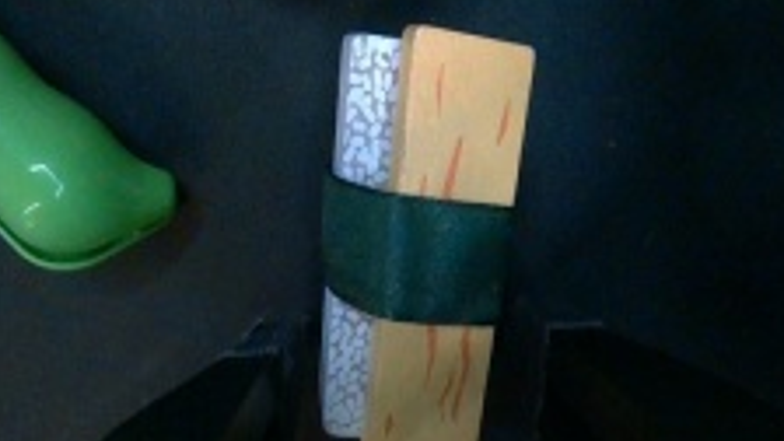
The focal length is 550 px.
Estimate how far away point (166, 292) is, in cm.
15.2
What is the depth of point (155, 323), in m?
0.154
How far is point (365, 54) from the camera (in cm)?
11.8
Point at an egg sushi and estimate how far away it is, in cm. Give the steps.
Position in the image: (425, 250)
Opposite edges: (322, 246), (502, 269)
Apparent size = sqrt((502 - 322)**2 + (269 - 246)**2) = 181 px
Actual size ~ 4.1 cm
Depth = focal length * actual size / apparent size = 550 * 4.1 / 181 = 12.5 cm
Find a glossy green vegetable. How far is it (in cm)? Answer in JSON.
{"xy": [26, 145], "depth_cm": 11.9}
